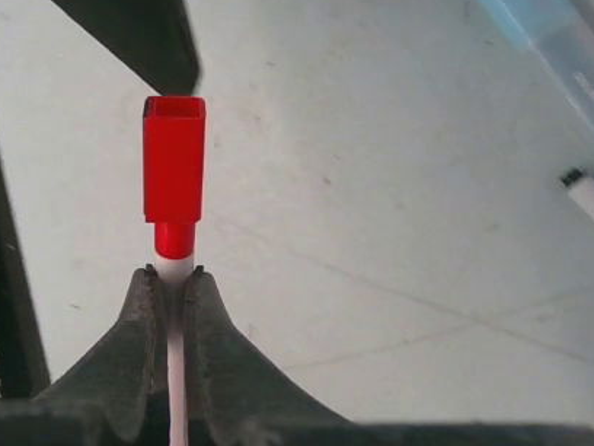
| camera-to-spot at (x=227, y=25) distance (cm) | 29.7 |
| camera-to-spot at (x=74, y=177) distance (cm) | 31.5 |
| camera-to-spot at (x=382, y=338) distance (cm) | 27.5 |
